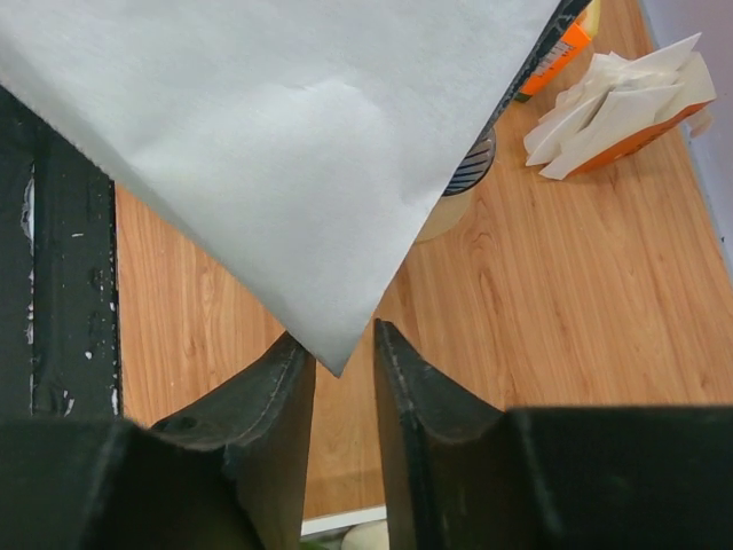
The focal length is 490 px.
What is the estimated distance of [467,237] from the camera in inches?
21.10

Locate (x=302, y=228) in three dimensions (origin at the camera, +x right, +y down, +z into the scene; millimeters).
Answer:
(-14, -10, 104)

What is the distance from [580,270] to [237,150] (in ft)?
1.786

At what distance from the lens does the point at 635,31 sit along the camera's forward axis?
0.705 meters

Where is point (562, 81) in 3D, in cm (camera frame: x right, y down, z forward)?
(25.2, -24.9, 63.8)

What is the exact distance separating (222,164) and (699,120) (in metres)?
0.615

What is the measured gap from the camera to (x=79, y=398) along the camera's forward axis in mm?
389

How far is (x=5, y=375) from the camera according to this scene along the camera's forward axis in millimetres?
375

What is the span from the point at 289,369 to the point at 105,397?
364 millimetres

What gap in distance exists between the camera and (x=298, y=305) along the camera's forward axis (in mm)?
109

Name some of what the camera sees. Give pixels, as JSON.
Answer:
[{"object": "filter", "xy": [291, 149]}]

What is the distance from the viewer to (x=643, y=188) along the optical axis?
2.066 feet

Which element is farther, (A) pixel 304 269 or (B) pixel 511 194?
(B) pixel 511 194

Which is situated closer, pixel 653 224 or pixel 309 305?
pixel 309 305

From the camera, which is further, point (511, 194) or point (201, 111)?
point (511, 194)

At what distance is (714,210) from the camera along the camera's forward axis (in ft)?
2.200

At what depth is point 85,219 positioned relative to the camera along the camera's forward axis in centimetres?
42.4

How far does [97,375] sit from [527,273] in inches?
17.10
